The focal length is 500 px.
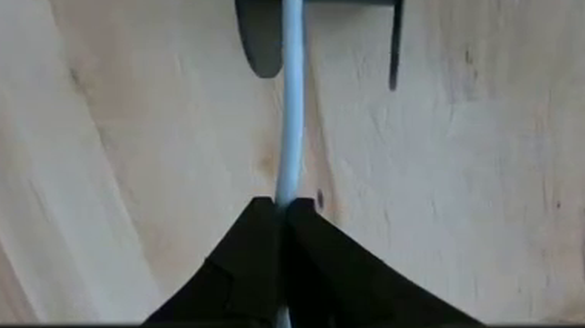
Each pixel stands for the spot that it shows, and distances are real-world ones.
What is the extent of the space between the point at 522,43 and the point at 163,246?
0.526 feet

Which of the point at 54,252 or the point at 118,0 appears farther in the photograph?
the point at 54,252

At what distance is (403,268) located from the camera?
0.653 feet

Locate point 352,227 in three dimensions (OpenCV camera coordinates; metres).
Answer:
(0.022, 0.024, 0.196)

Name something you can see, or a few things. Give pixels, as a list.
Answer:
- thin white cable (290, 88)

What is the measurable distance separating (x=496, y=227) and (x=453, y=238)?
15 mm

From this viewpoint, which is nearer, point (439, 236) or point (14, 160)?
point (439, 236)

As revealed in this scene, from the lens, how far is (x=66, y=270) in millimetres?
244

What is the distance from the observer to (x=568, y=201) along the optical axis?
0.173 m

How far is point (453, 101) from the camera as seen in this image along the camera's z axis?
0.547ft

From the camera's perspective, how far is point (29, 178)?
22.2 cm

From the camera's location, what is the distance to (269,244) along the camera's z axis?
81 millimetres

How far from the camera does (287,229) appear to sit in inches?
3.57

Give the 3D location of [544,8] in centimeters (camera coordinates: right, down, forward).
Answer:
(7.2, -4.5, 14.9)

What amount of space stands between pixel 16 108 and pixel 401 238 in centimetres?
17.1

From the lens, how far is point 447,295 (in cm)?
20.0

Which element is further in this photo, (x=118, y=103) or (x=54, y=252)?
(x=54, y=252)

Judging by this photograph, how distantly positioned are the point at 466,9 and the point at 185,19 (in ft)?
0.303
